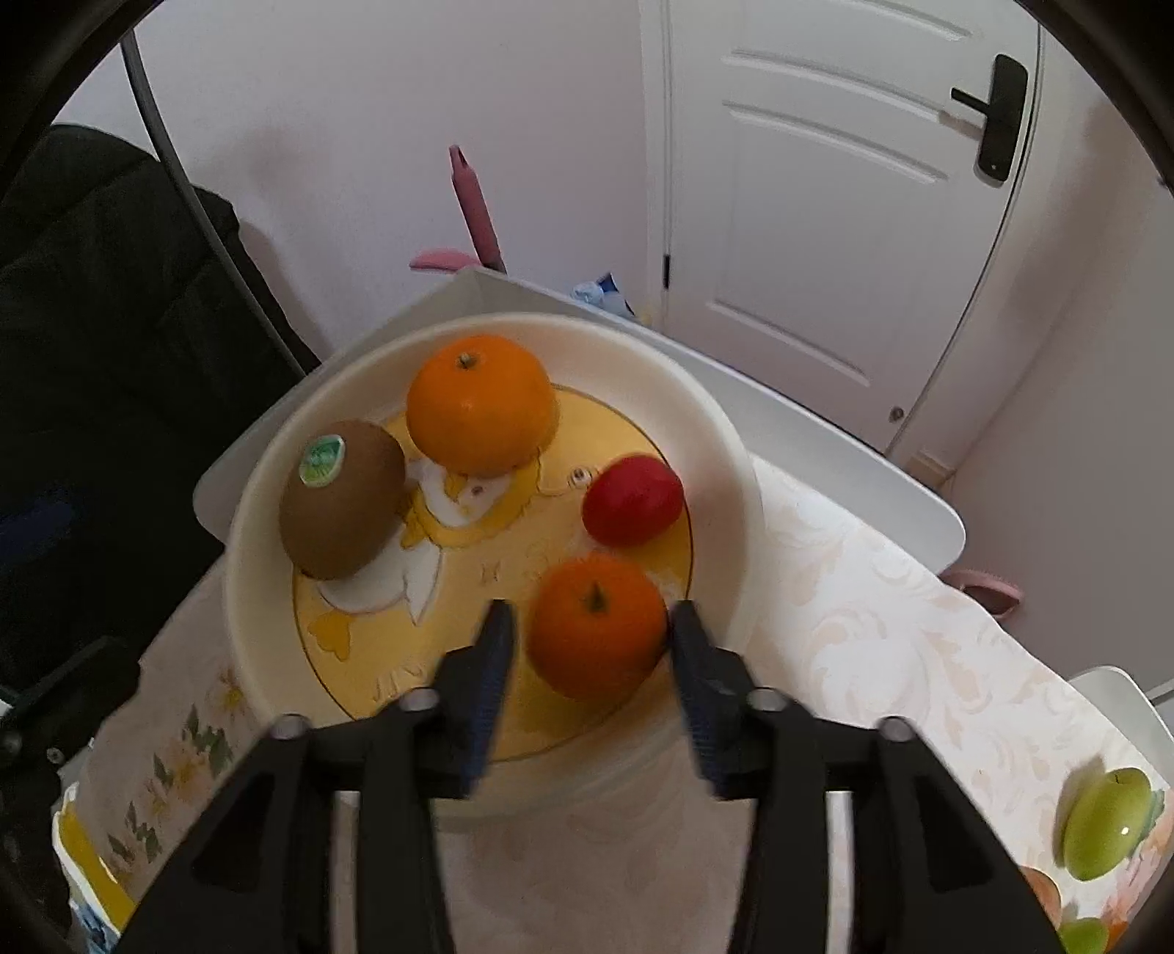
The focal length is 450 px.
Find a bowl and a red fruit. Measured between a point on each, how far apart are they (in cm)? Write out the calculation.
Bowl: at (242, 557), depth ≈ 13.6 cm
Red fruit: at (632, 499), depth ≈ 14.3 cm
Difference across the image ≈ 15.0 cm
Depth difference = 14.3 - 13.6 = 0.7 cm
Distance = √(difference across the image² + depth difference²) = √(15.0² + 0.7²) = 15.0 cm
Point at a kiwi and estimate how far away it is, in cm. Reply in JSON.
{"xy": [340, 509], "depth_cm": 13.9}
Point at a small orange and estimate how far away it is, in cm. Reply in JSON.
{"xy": [594, 623], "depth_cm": 10.8}
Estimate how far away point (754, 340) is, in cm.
111.0
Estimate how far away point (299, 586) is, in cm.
15.4
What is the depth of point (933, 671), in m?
0.123
